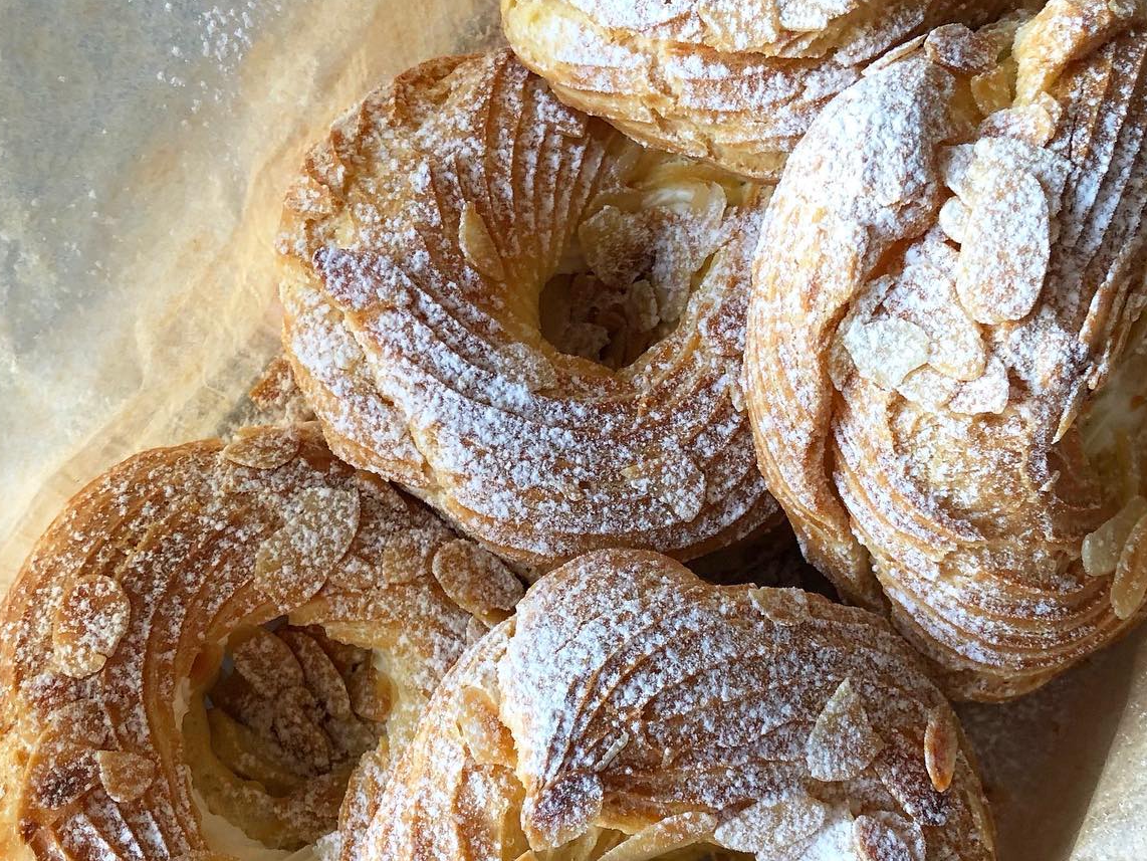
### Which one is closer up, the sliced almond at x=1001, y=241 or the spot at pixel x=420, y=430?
The sliced almond at x=1001, y=241.

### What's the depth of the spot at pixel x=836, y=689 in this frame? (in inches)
9.9 inches.

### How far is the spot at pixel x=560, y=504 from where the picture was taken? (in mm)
272 millimetres.

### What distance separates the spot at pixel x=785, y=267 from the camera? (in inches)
9.7 inches.

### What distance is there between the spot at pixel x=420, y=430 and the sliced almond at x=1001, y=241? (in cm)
8.6 centimetres.

